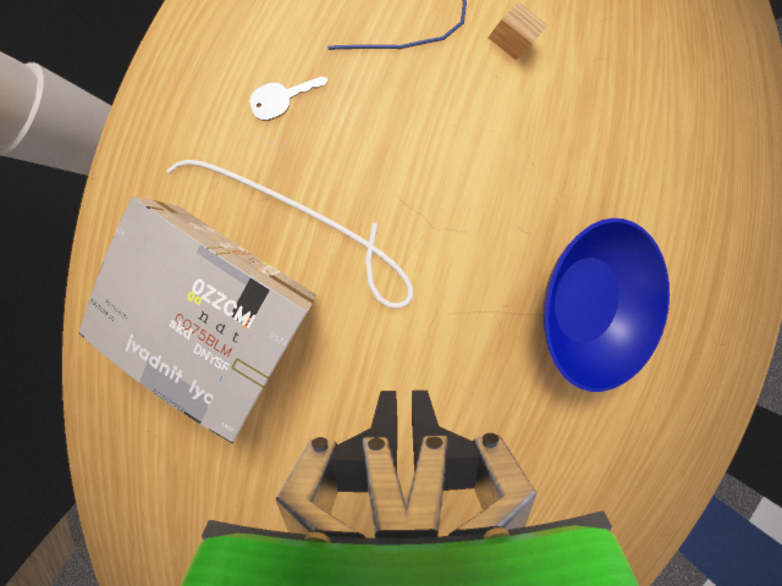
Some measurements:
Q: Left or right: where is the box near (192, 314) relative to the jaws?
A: Left
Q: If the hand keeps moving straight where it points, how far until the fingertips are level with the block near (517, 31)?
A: 15.0 centimeters
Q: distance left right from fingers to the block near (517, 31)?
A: 8.4 centimeters to the right
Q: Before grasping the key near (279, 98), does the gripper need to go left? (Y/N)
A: Y
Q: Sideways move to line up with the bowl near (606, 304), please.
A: 17.2 centimeters to the right
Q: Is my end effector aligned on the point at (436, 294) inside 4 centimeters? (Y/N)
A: Y
